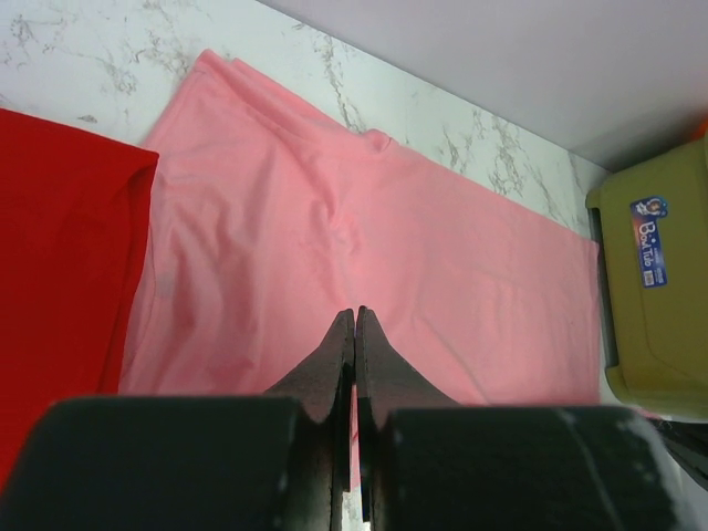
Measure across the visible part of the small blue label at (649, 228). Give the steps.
Actual size ≈ 11.9 cm
Endpoints: (649, 197), (649, 287)
Size in the image = 287 − 197 = 90 px
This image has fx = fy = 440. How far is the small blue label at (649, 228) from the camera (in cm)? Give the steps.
Distance from the camera = focal length × actual size / size in the image = 440 × 11.9 / 90 = 58.2 cm
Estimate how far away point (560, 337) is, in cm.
55.2
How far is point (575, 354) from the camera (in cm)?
56.3
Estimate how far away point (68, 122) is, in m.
0.305
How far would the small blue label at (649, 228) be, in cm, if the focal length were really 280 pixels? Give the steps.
Distance from the camera = focal length × actual size / size in the image = 280 × 11.9 / 90 = 37.0 cm
